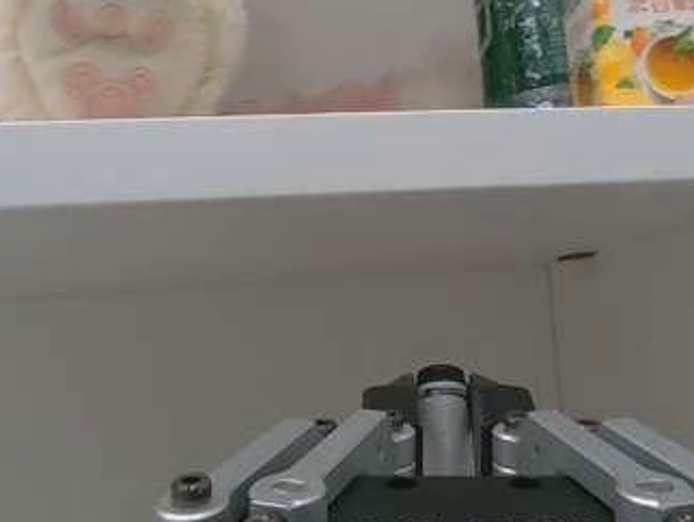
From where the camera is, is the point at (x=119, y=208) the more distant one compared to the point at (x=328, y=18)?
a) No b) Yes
a

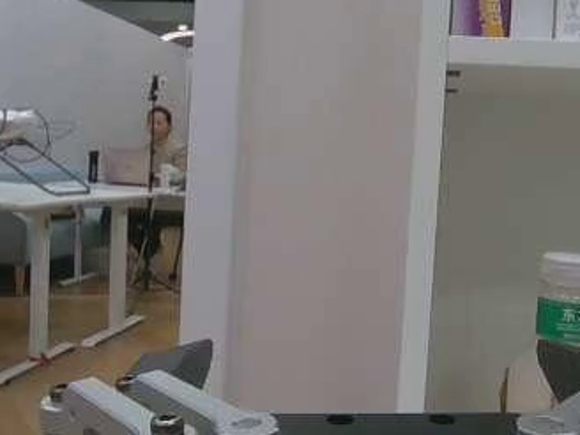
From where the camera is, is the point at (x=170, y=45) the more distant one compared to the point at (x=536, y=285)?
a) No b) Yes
b

